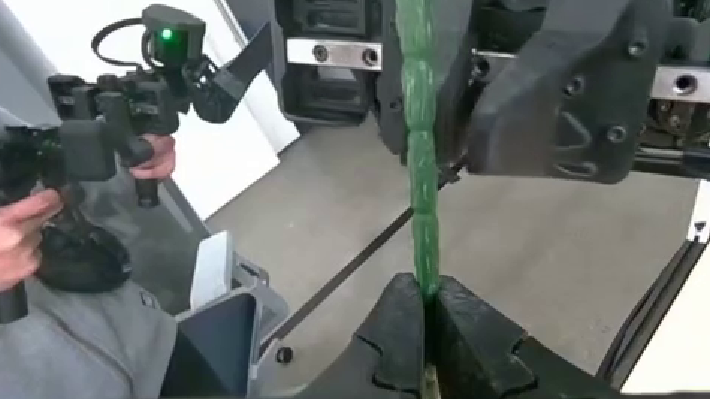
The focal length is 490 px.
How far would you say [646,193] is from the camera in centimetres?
174.1

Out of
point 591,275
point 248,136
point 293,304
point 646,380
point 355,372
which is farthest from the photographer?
point 248,136

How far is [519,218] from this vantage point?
1.92 metres

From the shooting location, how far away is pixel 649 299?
1.554 feet

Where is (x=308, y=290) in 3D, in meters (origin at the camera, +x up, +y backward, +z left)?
(-0.394, -2.098, 0.195)

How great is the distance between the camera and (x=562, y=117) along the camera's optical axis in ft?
0.42

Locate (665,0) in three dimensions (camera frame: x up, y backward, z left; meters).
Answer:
(0.050, -0.118, -0.079)

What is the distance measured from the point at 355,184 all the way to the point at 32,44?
173.4 centimetres

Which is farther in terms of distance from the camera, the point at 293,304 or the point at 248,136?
the point at 248,136

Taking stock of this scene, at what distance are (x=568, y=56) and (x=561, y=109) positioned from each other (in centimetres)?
1.5

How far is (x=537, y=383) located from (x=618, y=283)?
1.64 meters

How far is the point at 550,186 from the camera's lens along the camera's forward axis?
201.5 centimetres

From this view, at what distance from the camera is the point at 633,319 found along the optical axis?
46.4cm

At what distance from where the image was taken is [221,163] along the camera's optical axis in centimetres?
314.0

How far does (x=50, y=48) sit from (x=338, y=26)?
9.245 ft

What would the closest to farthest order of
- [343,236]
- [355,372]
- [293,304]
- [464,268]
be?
[355,372]
[464,268]
[293,304]
[343,236]

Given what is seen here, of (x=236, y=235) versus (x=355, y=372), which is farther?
(x=236, y=235)

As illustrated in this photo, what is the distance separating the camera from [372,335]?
0.07 meters

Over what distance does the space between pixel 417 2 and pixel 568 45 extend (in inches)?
2.25

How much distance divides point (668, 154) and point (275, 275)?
2239 millimetres

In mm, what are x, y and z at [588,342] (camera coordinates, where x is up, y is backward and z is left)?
(-416, -1346, -676)

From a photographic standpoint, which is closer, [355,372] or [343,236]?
[355,372]

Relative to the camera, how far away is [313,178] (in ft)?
9.93
